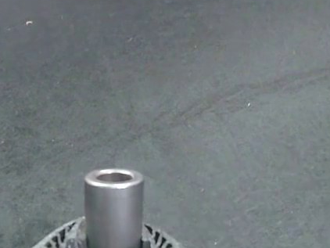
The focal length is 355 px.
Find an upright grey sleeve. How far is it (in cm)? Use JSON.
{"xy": [113, 222], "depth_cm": 11.0}
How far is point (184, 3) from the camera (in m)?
0.29
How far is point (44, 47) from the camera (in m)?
0.27
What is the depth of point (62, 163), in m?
0.21
